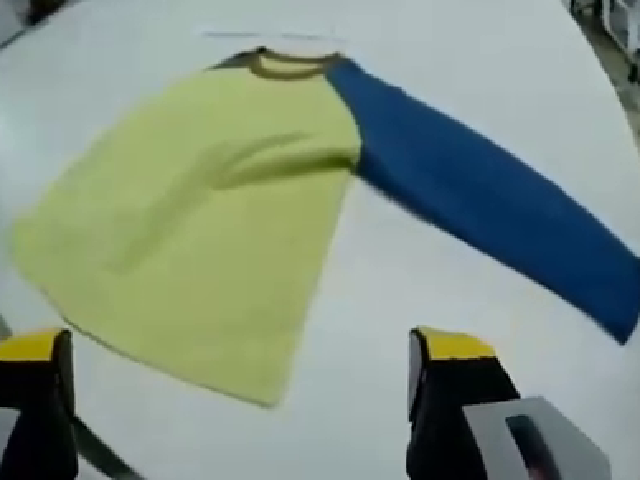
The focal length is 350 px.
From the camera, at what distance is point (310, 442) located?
0.191 metres

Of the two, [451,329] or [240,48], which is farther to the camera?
[240,48]

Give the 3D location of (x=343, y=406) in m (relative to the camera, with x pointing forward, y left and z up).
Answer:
(0.204, -0.020, -0.105)

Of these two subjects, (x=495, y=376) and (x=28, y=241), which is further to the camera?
(x=28, y=241)

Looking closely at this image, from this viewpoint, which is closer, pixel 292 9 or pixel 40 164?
pixel 40 164

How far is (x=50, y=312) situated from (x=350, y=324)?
0.850 ft

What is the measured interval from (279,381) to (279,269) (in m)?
0.085

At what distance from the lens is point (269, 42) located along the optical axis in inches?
19.64

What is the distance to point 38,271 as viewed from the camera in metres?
0.269

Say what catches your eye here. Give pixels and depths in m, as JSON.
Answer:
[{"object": "yellow shirt", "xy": [213, 230], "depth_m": 0.287}, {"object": "white table", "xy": [494, 32], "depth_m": 0.462}, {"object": "blue sleeve", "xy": [485, 197], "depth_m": 0.279}]

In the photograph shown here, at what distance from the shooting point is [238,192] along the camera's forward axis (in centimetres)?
30.9

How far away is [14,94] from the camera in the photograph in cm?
58.6

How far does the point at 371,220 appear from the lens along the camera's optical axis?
28.2 centimetres

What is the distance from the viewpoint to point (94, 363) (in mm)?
221

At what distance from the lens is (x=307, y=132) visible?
13.11 inches

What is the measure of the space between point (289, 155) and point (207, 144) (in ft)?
0.324

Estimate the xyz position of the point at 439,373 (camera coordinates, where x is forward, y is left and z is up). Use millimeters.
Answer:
(86, -33, -36)

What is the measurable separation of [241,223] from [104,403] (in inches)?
7.30
